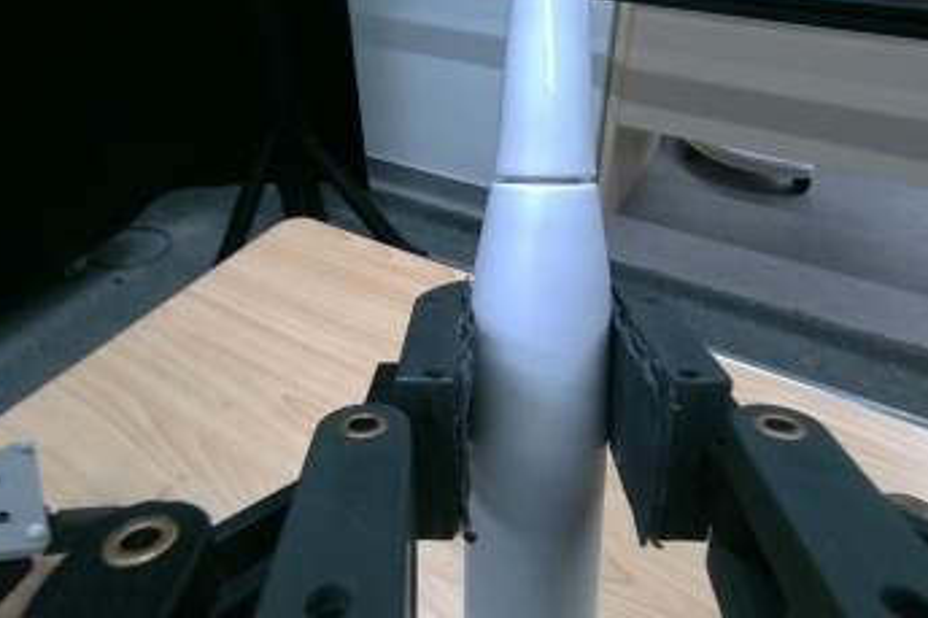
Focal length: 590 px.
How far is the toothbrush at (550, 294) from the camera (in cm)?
9.4
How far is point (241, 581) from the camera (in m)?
0.062
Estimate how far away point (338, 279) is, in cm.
50.8
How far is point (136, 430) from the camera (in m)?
0.394
